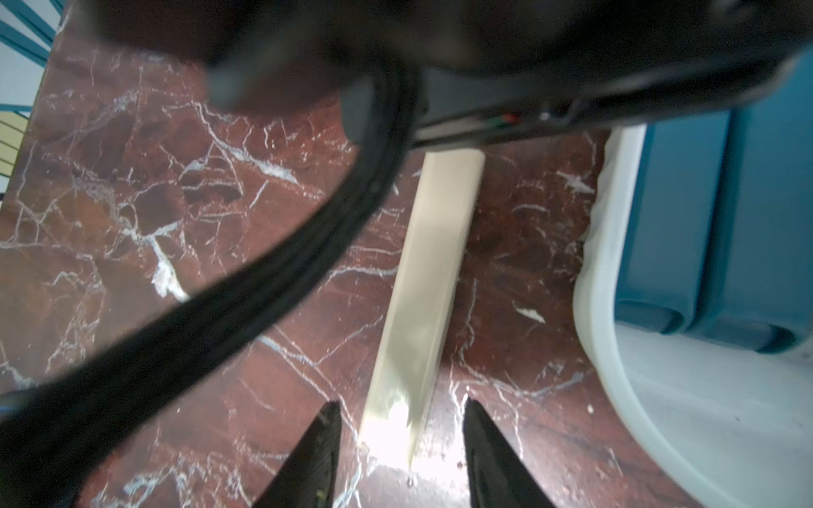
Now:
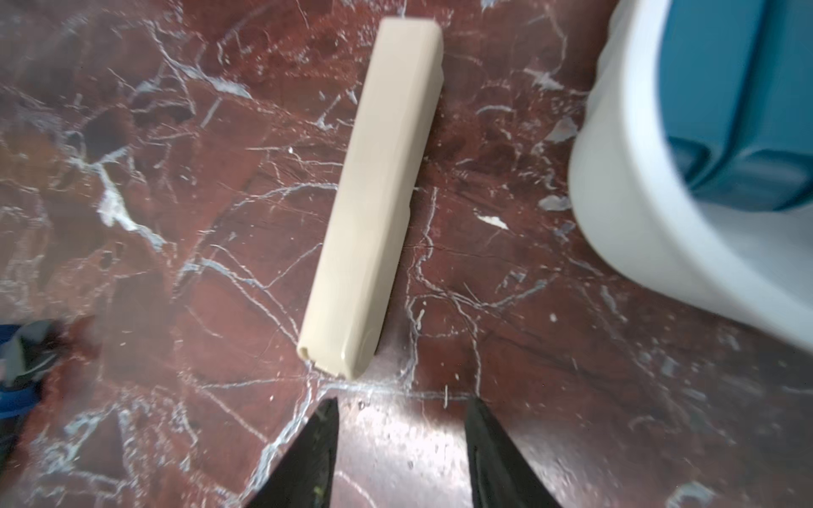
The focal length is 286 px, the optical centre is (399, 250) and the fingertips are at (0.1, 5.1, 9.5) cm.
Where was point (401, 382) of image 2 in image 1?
[447, 463]
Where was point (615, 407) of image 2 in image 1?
[651, 497]
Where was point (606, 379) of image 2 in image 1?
[642, 470]
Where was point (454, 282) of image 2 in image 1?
[496, 370]
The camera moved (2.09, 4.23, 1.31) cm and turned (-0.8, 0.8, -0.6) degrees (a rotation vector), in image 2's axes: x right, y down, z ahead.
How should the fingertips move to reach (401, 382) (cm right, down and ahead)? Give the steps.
In image 1: (447, 463)
Lens distortion: small, but non-square pixels can throw off triangulation
Depth by eye ≈ 13.8 cm
Right of the camera ≈ 0.1 cm
Down from the camera ≈ 6.0 cm
From the fingertips = (right, down, depth) - fingertips = (0.1, 6.0, 13.8) - (0.1, 5.1, 9.5) = (0.0, 0.9, 4.3) cm
Between the fingers? no
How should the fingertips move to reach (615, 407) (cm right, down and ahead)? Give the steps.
In image 1: (651, 497)
Lens distortion: small
With the camera's turn undone = (651, 497) rotated by (0.8, -0.8, 0.6) degrees = (639, 490)
Parallax in y = 490 - 407 = 83 px
Pixels from centre = 490 - 250 = 240 px
Depth = (focal length · move down - pixels from centre · move ahead) / parallax = (286 · 4.23 - 240 · 1.31) / 83 = (1209.78 - 314.4) / 83 = 895.38 / 83 = 10.8 cm
Right of the camera ≈ 8.2 cm
Down from the camera ≈ 5.5 cm
From the fingertips = (right, down, depth) - fingertips = (8.2, 5.5, 10.8) - (0.1, 5.1, 9.5) = (8.1, 0.4, 1.3) cm
Between the fingers? no
